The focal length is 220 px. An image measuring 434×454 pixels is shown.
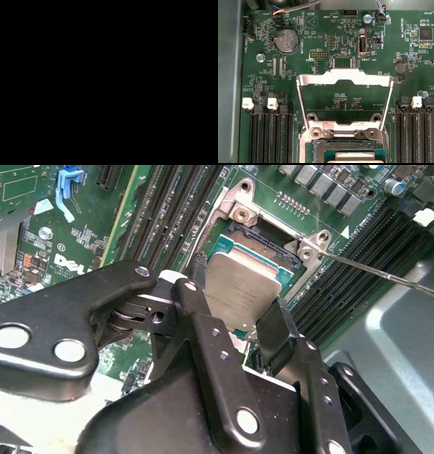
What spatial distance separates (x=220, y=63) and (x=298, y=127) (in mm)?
79

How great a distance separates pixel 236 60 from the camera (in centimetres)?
19.1

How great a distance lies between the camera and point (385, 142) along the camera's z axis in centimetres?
17.4

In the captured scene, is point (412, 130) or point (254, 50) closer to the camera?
point (412, 130)

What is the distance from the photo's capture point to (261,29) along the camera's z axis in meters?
0.199

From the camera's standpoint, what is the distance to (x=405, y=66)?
185 millimetres

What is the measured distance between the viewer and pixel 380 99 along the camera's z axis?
18.4 cm

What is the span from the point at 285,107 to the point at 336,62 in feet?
0.192

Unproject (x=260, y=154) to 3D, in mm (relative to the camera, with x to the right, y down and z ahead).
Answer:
(-55, 61, 184)

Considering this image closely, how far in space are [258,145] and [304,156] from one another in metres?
0.041

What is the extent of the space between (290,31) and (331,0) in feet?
0.179

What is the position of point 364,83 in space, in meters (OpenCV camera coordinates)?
(0.033, 0.002, 0.186)

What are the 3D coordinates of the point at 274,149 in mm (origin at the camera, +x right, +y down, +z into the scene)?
(-43, 57, 183)

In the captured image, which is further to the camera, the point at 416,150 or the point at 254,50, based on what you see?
the point at 254,50

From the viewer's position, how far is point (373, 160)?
140 millimetres

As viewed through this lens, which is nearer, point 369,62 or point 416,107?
point 416,107

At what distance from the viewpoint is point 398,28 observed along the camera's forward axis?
189 mm

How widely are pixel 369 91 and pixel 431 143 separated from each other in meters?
0.067

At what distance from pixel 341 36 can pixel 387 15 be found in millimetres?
45

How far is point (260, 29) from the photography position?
19.9 cm

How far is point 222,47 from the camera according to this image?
0.171 metres
